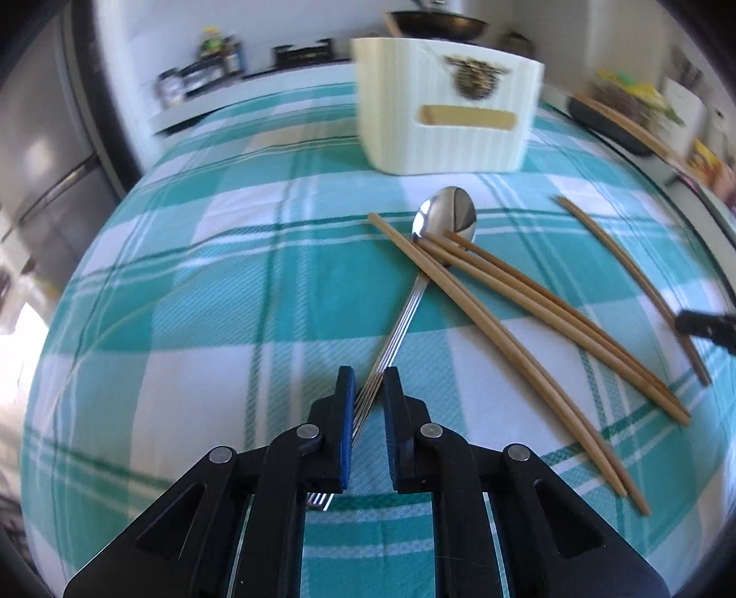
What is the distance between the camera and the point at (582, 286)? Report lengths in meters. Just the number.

0.155

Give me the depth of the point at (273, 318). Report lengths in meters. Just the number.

0.152

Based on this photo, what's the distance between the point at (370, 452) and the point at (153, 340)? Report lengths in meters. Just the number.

0.148

